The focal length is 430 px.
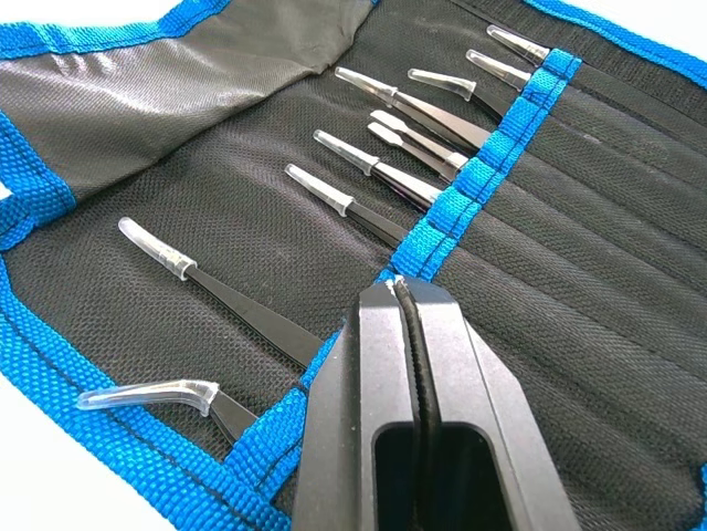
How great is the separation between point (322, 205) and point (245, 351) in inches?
2.05

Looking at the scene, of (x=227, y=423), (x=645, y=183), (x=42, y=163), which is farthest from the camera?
(x=645, y=183)

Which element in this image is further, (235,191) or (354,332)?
(235,191)

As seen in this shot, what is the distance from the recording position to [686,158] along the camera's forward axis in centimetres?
15.8

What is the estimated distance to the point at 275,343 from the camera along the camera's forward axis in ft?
0.35

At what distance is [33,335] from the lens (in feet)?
0.34

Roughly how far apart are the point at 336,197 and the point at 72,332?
7.9 centimetres

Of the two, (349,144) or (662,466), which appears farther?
(349,144)

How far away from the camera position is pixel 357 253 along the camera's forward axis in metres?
0.13

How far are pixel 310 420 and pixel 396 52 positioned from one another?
16.7cm

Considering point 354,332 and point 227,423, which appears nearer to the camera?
point 354,332

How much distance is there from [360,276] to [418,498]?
6.6 centimetres

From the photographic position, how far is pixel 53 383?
0.10 m

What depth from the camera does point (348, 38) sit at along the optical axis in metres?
0.18

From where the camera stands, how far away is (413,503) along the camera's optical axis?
64 millimetres

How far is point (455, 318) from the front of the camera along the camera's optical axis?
7.4 centimetres

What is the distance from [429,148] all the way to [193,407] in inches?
4.16

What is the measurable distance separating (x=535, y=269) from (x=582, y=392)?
0.04 meters

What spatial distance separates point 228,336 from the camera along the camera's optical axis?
0.11 metres

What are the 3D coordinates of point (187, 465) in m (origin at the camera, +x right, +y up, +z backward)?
(-0.034, -0.041, -0.088)

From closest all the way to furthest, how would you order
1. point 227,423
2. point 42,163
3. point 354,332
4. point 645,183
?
point 354,332, point 227,423, point 42,163, point 645,183

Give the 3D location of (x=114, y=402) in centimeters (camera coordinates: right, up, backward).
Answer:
(-5.1, -3.0, -9.3)

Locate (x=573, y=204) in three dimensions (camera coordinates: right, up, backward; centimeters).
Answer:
(7.1, 1.9, -14.0)
